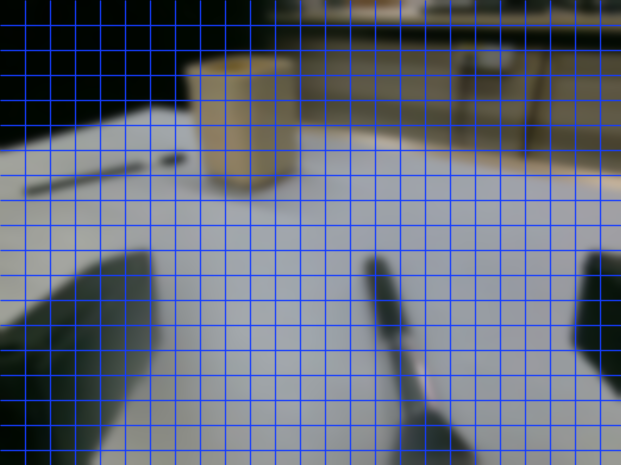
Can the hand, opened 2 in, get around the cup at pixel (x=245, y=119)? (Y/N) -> N
